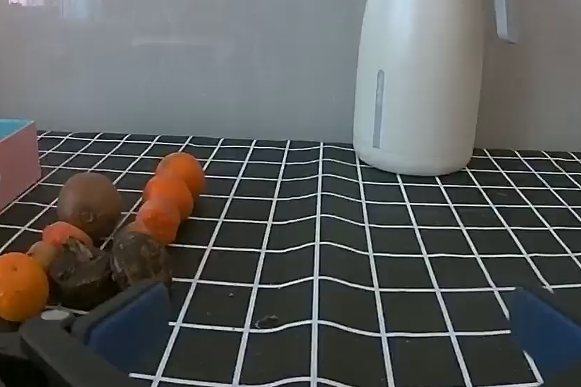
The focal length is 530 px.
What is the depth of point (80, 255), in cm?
28.4
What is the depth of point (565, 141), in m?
0.647
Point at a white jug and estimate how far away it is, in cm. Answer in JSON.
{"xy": [420, 51], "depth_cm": 49.1}
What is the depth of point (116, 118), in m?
0.641
